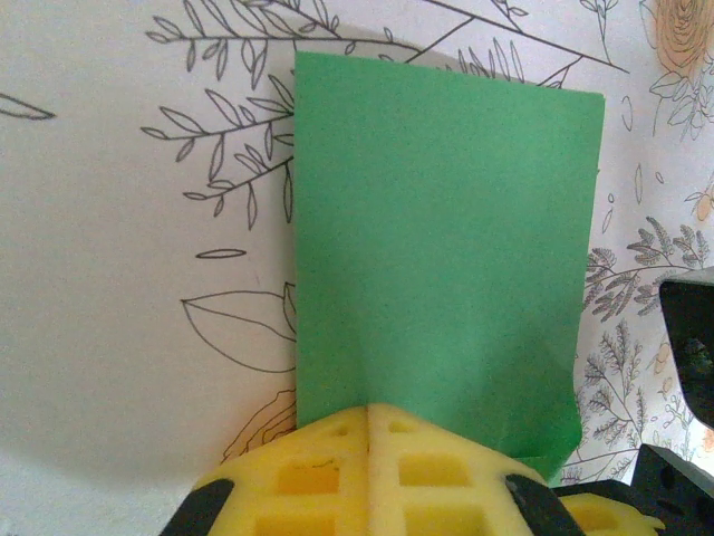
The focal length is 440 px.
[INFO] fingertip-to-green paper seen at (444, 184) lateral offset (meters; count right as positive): +0.016
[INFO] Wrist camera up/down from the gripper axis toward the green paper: up
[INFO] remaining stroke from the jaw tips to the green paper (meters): 0.021
